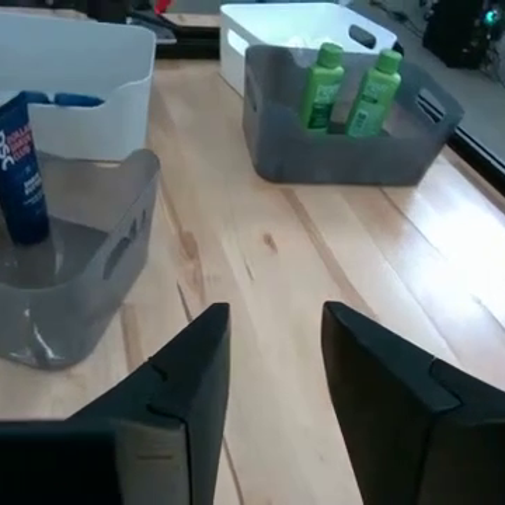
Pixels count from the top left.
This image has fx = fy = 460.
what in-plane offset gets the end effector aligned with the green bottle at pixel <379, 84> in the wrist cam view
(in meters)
right 0.128 metres, then up 0.049 metres
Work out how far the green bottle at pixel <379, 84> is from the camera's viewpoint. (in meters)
roughly 0.459 metres
